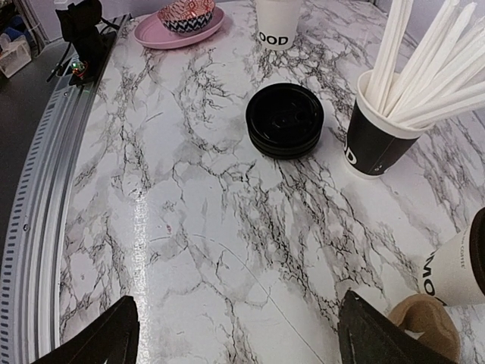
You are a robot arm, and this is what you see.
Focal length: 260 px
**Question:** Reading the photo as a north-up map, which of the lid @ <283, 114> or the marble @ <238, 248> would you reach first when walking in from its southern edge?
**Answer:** The marble.

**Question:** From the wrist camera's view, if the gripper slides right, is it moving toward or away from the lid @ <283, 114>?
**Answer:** Toward.

